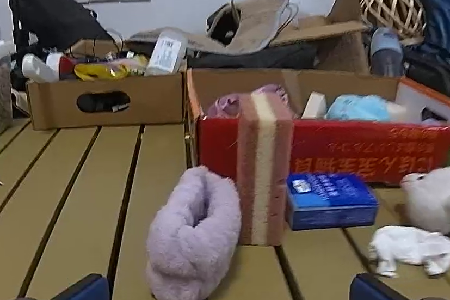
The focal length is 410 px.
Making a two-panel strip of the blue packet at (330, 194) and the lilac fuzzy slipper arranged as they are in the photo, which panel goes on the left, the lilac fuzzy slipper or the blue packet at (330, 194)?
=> the lilac fuzzy slipper
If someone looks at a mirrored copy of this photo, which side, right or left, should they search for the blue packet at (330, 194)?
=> left
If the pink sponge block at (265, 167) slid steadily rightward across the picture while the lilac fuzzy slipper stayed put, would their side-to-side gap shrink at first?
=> no
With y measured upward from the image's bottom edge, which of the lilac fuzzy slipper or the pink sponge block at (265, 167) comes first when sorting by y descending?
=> the pink sponge block
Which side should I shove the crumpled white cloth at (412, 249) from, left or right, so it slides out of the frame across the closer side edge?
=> left
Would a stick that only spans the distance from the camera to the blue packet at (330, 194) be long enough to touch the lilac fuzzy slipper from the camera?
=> yes
